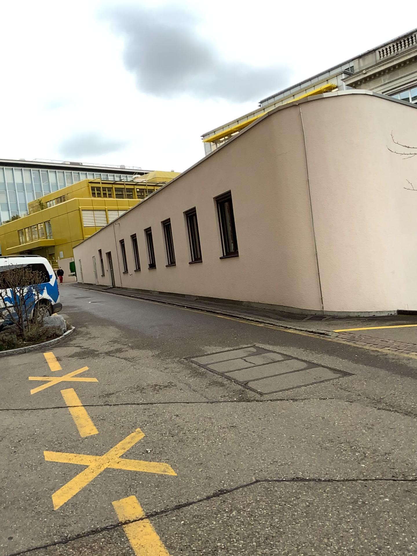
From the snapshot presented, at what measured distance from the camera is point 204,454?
133 inches

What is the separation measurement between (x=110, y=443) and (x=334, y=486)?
1837mm

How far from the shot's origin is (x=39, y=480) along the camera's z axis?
3193mm

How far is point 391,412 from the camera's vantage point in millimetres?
3855

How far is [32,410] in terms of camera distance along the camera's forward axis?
15.2 ft

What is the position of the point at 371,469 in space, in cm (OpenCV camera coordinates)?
(104, 126, 294)

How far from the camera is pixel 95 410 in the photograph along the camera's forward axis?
14.6 ft

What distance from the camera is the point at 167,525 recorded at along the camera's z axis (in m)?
2.51

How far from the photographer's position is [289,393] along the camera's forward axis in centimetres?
460

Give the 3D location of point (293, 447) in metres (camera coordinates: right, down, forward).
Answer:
(0.62, 1.27, 3.35)

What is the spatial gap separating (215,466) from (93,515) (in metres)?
0.86

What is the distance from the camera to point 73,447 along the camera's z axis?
12.2 ft

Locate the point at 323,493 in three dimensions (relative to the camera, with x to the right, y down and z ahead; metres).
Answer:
(0.68, 1.30, 2.70)

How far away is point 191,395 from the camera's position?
4.78 m
